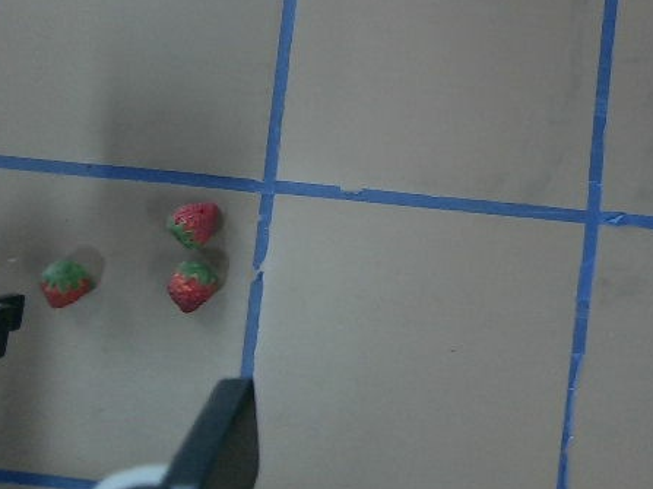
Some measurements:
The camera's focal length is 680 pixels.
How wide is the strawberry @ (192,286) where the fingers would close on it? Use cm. My estimate is 3.3 cm.
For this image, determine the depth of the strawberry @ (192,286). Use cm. Close to 47.9 cm.
